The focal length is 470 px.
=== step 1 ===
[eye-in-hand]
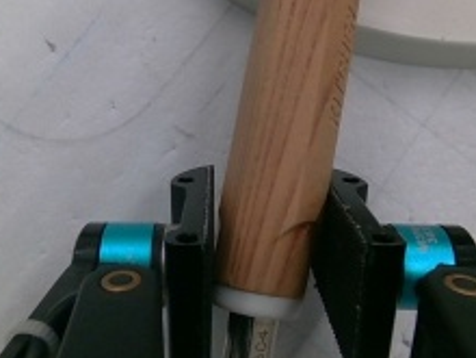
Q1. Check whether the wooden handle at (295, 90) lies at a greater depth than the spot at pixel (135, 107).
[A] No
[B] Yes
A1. A

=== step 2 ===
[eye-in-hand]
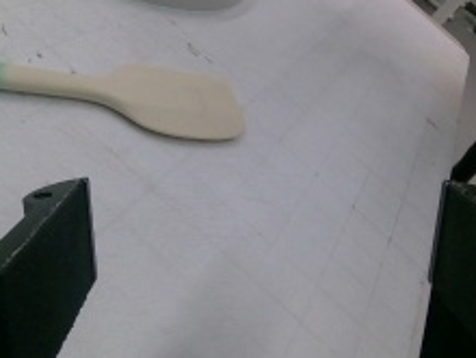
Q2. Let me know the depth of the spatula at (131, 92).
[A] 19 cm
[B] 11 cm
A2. A

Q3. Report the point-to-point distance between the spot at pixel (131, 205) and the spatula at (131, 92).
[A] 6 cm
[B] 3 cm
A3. A

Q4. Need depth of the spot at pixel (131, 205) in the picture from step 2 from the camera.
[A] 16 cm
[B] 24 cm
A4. A

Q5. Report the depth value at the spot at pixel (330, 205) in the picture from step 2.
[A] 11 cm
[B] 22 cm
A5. B

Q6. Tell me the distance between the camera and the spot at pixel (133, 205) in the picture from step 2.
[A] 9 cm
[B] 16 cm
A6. B

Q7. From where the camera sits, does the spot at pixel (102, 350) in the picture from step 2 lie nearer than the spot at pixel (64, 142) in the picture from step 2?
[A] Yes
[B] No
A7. A

